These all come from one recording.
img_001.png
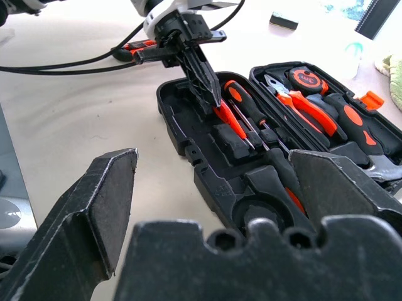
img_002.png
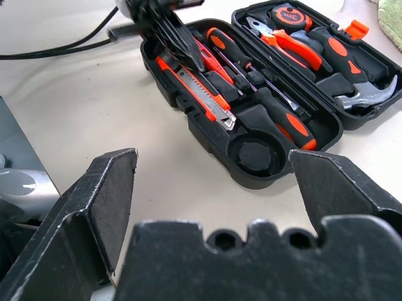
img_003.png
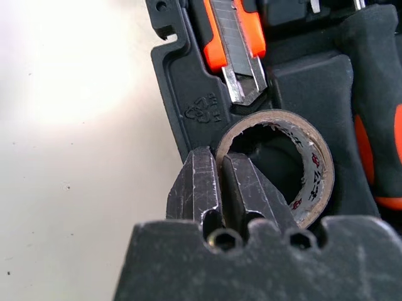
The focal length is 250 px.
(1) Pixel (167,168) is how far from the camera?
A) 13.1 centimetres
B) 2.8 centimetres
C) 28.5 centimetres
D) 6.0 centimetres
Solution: A)
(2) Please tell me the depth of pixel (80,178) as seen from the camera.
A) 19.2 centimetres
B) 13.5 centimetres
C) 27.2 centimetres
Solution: B)
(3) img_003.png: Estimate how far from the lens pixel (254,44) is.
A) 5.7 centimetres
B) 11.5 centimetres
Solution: B)
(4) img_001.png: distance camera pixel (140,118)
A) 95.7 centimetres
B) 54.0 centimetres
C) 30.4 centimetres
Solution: C)
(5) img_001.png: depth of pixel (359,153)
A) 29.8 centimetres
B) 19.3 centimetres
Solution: A)
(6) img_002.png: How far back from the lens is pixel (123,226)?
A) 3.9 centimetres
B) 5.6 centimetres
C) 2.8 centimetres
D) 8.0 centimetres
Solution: D)
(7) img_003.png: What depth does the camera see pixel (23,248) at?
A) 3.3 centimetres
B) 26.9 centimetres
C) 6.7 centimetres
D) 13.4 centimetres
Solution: D)
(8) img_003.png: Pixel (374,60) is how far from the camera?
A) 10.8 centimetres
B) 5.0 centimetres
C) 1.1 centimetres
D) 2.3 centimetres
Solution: A)
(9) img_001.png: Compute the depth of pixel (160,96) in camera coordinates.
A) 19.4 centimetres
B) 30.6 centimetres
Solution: B)
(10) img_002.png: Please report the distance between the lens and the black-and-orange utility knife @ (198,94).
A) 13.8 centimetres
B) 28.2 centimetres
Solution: B)
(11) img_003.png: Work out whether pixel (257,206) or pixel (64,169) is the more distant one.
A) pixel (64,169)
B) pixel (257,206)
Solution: A)
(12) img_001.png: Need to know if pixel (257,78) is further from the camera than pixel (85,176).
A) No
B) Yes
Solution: B)
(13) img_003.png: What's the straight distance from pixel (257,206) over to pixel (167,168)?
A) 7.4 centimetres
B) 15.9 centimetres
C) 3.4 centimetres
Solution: A)
